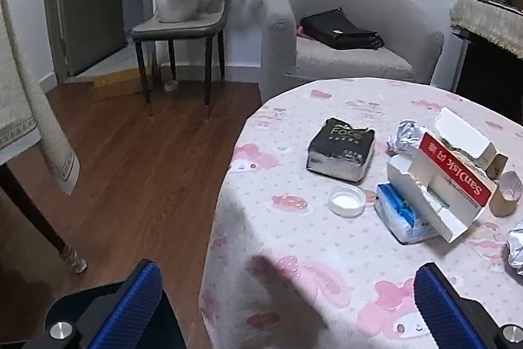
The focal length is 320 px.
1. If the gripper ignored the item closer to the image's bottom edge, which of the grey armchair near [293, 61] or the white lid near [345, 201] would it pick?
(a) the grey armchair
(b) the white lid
(a) the grey armchair
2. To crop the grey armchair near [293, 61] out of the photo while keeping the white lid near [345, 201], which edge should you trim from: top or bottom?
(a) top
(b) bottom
(a) top
